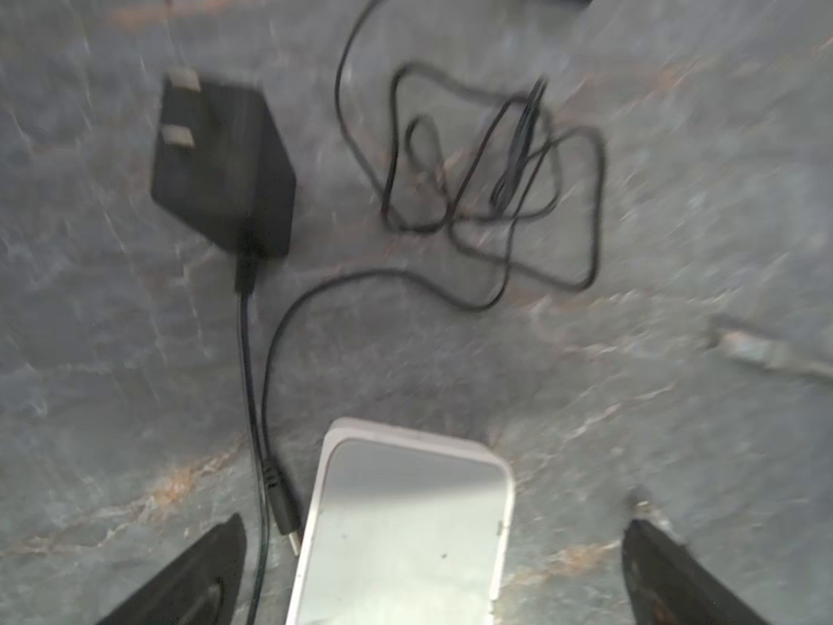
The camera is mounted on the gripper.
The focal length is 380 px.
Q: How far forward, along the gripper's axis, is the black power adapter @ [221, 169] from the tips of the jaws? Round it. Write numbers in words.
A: five centimetres
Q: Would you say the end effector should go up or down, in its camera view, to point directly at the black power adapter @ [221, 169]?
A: up
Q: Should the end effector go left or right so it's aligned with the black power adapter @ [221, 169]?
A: left
